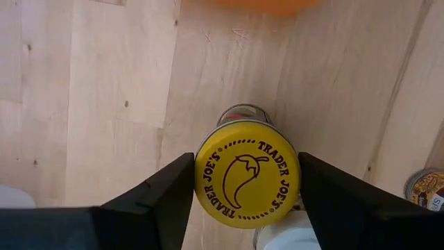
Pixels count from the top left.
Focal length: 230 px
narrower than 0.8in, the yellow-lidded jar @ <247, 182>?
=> No
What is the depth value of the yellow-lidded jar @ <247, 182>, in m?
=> 0.096m
